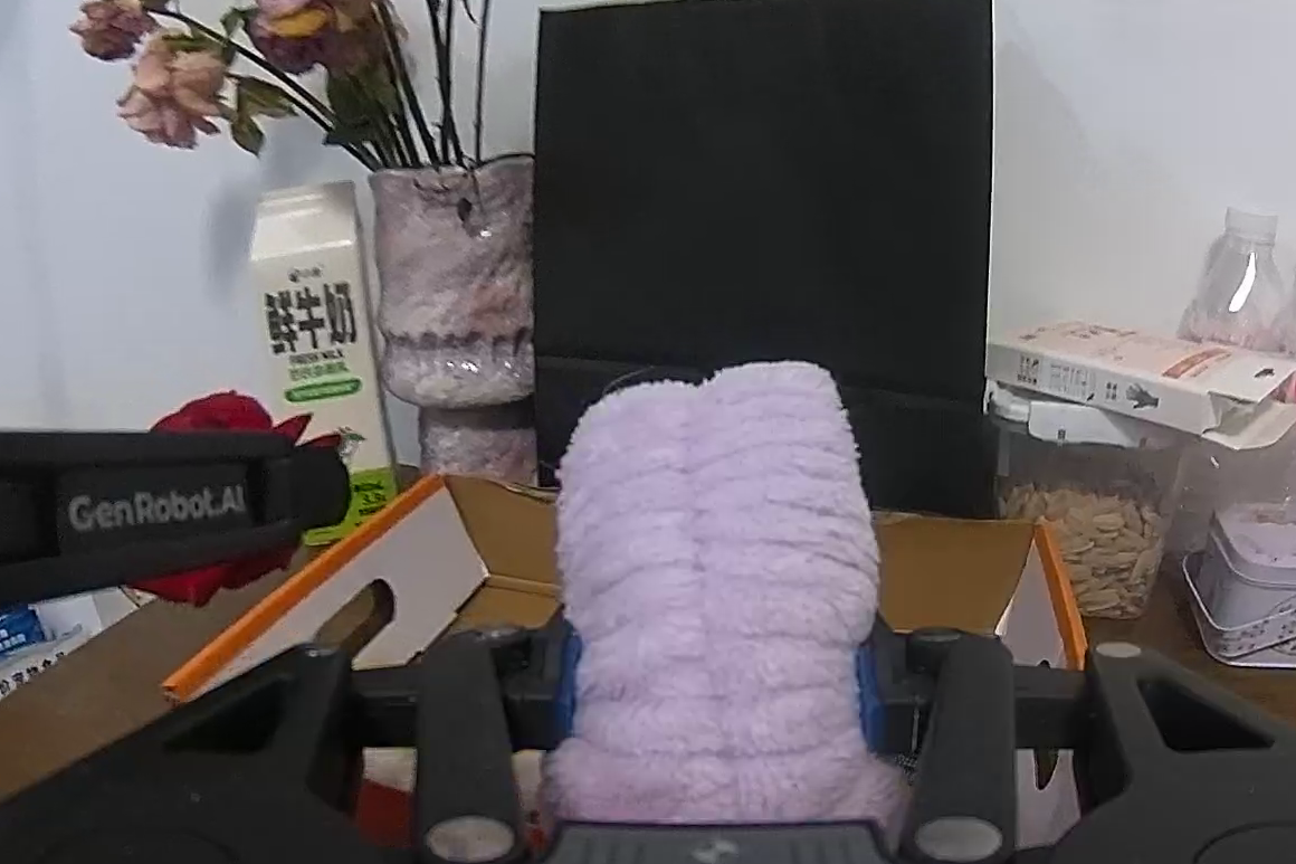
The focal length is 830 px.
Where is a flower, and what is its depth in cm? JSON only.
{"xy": [111, 24], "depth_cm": 42.0}
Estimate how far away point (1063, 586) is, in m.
0.318
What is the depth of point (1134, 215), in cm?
43.8
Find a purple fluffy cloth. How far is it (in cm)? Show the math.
Pixel: (718, 543)
Opposite edges: (564, 590), (876, 595)
Span in pixels = sqrt((876 - 564)^2 + (595 - 590)^2) = 312 px
Actual span ≈ 4.3 cm
Depth = focal length * actual span / span in pixels = 830 * 4.3 / 312 = 11.4 cm
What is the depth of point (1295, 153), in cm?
39.0
